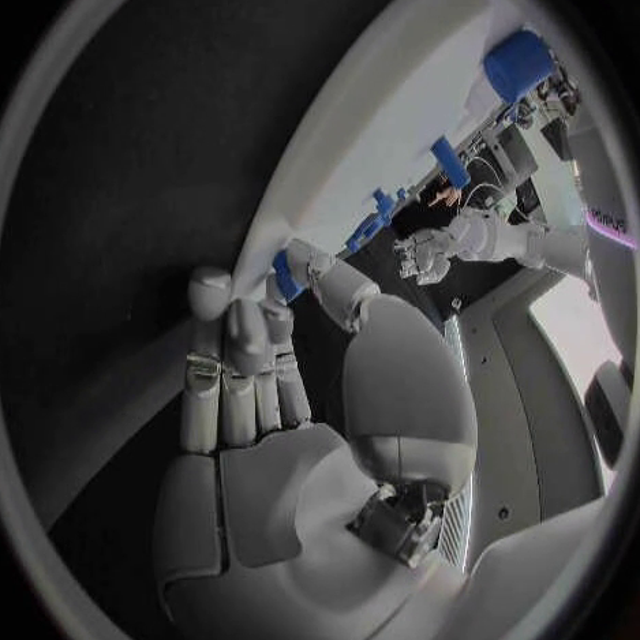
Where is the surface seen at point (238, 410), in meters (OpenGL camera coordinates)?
(-0.038, -0.034, -0.077)

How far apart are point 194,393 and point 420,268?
1.556 ft

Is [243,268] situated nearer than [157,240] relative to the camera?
No

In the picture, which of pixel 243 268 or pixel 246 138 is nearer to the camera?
pixel 246 138

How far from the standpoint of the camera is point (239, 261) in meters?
0.093

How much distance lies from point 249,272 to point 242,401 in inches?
2.46

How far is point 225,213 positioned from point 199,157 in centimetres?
2.6

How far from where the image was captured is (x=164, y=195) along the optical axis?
0.117 feet

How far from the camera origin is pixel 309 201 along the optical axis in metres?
0.062

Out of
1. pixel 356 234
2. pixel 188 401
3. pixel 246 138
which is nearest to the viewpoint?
pixel 246 138

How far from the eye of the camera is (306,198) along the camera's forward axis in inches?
2.46

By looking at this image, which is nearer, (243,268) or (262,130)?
(262,130)

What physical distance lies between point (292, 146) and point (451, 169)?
0.135 metres

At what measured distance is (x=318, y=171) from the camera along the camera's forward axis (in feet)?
0.181

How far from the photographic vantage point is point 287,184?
0.062 m

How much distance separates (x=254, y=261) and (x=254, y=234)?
0.073 feet

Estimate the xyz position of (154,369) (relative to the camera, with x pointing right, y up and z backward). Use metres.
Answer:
(-0.118, -0.028, -0.097)

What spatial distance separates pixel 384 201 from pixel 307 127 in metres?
0.080

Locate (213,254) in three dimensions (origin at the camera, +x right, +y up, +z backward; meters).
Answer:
(-0.049, 0.024, -0.074)

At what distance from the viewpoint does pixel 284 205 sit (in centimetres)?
6.8

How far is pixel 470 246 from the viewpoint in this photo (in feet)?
1.081

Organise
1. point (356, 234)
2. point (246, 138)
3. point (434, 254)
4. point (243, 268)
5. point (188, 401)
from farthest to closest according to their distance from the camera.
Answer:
point (434, 254), point (356, 234), point (243, 268), point (188, 401), point (246, 138)

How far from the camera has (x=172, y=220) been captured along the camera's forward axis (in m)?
0.044
